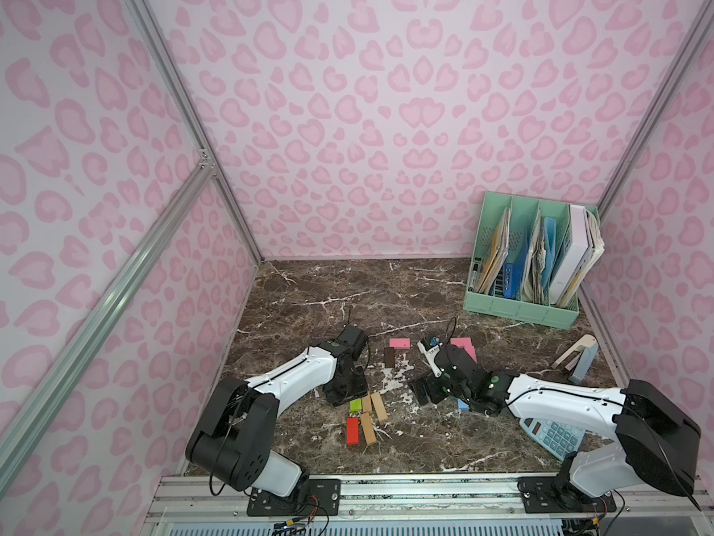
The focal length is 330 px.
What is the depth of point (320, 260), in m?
1.247
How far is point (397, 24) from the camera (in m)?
0.754
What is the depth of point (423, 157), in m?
0.990
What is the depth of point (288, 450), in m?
0.820
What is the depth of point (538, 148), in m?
0.967
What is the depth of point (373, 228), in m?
1.185
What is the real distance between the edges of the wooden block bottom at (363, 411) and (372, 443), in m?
0.077
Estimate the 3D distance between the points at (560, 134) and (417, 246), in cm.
56.8
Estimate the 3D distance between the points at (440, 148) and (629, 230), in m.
0.621
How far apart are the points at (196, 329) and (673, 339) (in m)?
1.268
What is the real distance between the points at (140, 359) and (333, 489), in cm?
51.3
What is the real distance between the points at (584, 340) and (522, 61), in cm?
75.8
